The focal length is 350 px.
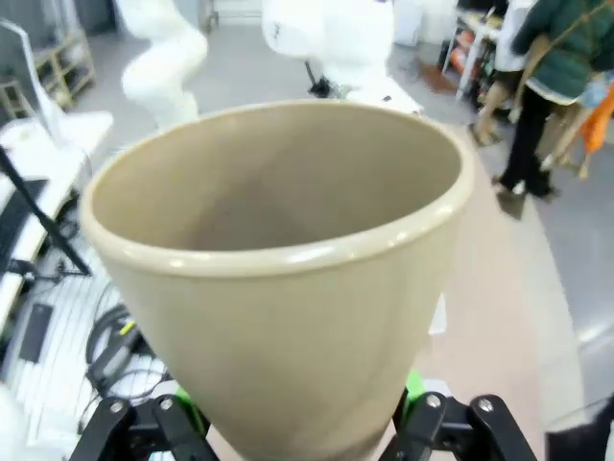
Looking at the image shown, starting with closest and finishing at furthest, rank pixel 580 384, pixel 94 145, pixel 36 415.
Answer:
pixel 36 415 < pixel 94 145 < pixel 580 384

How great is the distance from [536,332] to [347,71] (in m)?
1.65

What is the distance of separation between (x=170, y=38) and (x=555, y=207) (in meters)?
2.41

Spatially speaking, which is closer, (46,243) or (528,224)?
(46,243)

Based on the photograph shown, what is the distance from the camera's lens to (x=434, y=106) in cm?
253.2

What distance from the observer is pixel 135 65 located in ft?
1.88

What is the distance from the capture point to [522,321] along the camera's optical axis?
0.56 meters

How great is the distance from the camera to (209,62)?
2.74 meters

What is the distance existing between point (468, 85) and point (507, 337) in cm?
265.1

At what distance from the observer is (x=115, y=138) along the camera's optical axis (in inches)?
82.31

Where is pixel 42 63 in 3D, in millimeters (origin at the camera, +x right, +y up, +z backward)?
(-2058, 1391, -1879)

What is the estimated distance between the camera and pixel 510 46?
1521mm

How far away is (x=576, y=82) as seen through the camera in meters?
1.22

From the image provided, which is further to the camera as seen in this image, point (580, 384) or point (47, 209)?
point (580, 384)

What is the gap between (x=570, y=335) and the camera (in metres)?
1.42

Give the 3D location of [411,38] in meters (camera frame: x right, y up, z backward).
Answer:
(1.125, 2.217, -3.232)

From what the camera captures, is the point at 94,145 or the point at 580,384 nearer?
the point at 94,145

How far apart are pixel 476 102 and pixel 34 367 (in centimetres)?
323.0

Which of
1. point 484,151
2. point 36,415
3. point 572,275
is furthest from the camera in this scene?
point 484,151

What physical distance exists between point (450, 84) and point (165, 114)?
2923 mm

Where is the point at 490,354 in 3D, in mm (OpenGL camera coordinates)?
(314, -191, -521)

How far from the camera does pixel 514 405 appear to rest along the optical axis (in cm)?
46.8

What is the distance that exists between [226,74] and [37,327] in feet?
8.31
